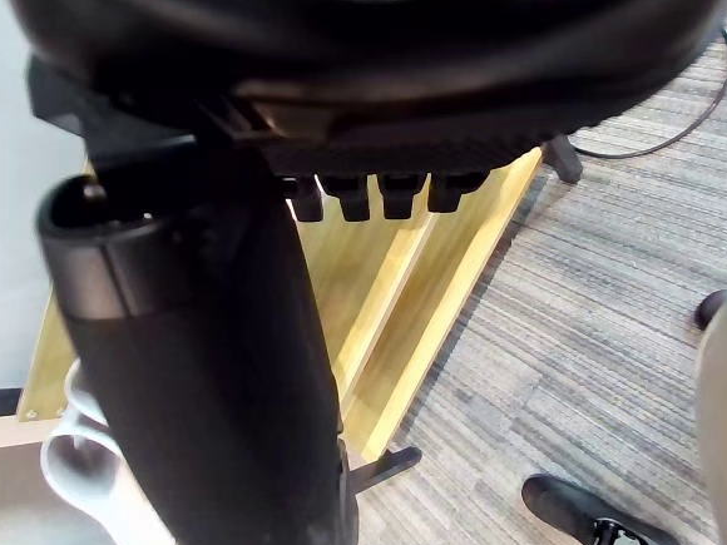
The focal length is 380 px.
[request] Which is nearer to the camera, would you say: the spot at (552,422) or the spot at (381,496)?
[reply] The spot at (552,422), by the look of it.
[request] Work out how far the spot at (545,384) is from the spot at (381,496).
[reply] The distance is about 35.9 cm.
[request] need distance the spot at (379,387) to the spot at (390,435)
[reply] Best guess: 7.8 cm.
[request] If I'm looking through this camera, how far away is the spot at (379,387)?
[reply] I'd say 57.1 cm.
[request] Is the spot at (545,384) in excess of 90 cm from the lens?
[reply] No.
[request] Please compute the straight-line distance between the spot at (272,218) and the spot at (400,441).
[reply] Just about 68.7 cm.
[request] distance from camera to the spot at (272,218)?
[reply] Roughly 5.2 cm.
[request] Camera distance of the spot at (400,441)?
[reply] Approximately 66.1 cm.
